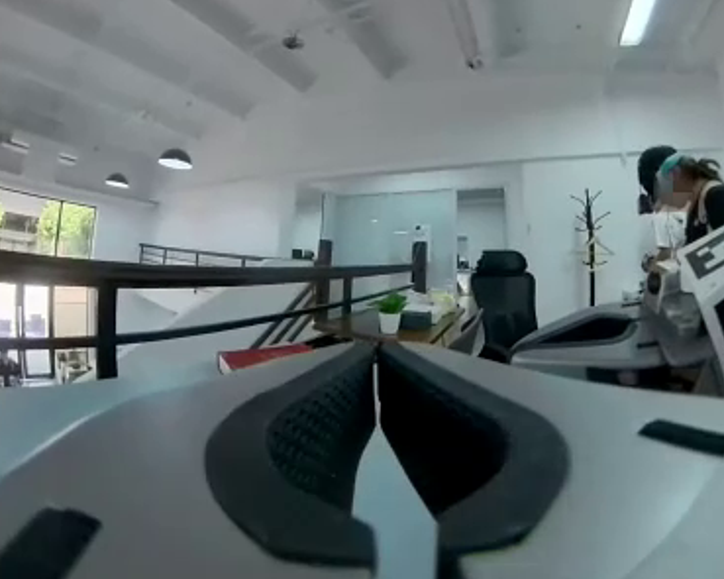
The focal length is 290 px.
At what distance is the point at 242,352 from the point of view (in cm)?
88.5

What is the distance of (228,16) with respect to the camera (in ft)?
8.02

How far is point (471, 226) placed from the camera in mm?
5261

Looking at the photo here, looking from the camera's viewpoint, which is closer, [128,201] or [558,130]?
[558,130]

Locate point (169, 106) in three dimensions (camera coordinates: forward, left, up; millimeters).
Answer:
(4049, 3508, 2983)

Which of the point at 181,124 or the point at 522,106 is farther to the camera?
the point at 181,124

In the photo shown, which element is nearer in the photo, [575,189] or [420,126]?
[575,189]

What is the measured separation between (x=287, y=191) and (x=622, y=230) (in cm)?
487.4

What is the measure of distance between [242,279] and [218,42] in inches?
149.93

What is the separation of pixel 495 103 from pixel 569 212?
5.416 ft

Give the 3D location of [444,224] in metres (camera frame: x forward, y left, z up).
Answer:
(5.277, -1.535, 1.162)

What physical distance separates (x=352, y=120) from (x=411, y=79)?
1.07m

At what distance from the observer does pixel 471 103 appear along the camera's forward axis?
121.96 inches

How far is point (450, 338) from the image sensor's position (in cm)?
156.7

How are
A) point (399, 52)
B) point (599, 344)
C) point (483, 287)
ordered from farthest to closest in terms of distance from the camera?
point (399, 52)
point (483, 287)
point (599, 344)

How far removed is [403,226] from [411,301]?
3.97 m

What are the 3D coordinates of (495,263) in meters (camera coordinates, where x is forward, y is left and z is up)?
(2.003, -0.946, 0.150)

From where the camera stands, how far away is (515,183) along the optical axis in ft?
14.17

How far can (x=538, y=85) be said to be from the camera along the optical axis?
8.758ft

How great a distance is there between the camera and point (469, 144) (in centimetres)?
321.0

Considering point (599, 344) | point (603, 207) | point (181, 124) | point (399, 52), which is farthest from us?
point (181, 124)

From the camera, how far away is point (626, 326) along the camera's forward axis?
0.17 m

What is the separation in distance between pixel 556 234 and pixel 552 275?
477mm
